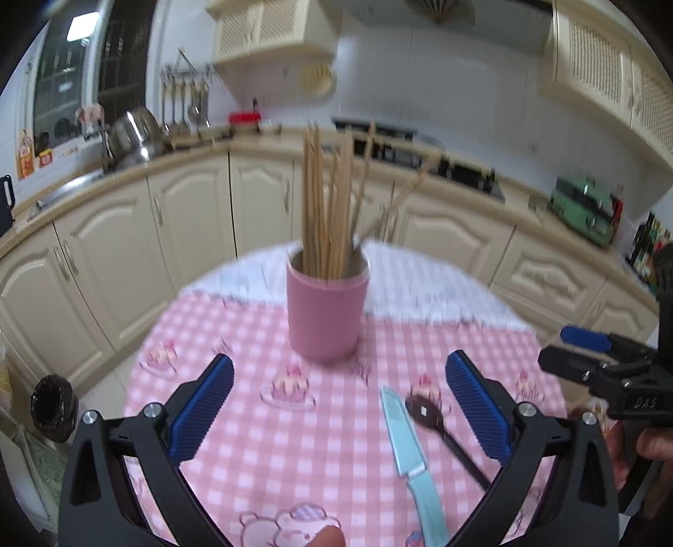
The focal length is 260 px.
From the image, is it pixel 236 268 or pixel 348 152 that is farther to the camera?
pixel 236 268

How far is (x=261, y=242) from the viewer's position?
1.245 metres

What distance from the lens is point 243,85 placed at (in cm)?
138.7

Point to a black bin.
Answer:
(55,406)

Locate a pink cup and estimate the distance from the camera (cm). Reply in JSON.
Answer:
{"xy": [326, 309], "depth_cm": 23.0}

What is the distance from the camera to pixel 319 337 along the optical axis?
254mm

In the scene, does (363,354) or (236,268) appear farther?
(236,268)

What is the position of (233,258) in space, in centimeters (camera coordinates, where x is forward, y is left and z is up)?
(139.3, 60.4, 13.1)

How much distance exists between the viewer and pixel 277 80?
4.237 ft

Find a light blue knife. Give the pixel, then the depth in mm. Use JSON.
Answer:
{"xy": [410, 455], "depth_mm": 192}

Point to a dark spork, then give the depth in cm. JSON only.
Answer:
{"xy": [446, 434], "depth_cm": 21.3}

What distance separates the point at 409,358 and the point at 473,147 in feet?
3.897

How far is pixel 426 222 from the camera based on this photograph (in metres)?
0.784

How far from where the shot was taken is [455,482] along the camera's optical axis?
16.9 centimetres

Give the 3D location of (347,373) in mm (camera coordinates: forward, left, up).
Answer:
(269, -9, -100)

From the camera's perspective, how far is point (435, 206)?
2.437 feet

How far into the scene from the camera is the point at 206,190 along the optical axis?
3.394 feet

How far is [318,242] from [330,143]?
3.244 feet

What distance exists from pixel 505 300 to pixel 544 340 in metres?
0.253

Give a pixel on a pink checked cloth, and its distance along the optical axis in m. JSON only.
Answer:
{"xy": [253, 442], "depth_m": 0.194}

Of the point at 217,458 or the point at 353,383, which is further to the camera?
the point at 353,383

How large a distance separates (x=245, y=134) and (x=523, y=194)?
1.579m
